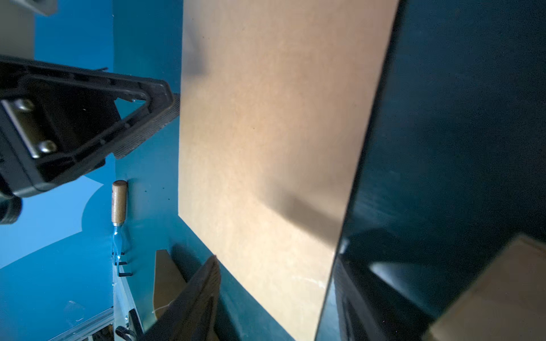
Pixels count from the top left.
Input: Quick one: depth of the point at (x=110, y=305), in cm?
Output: 64.4
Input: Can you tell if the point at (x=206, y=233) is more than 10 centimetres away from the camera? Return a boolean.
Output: True
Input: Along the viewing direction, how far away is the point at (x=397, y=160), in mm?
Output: 74
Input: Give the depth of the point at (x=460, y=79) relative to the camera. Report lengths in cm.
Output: 6.1
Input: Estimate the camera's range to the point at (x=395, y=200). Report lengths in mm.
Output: 76
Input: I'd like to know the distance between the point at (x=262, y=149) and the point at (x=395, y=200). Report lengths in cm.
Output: 7.4
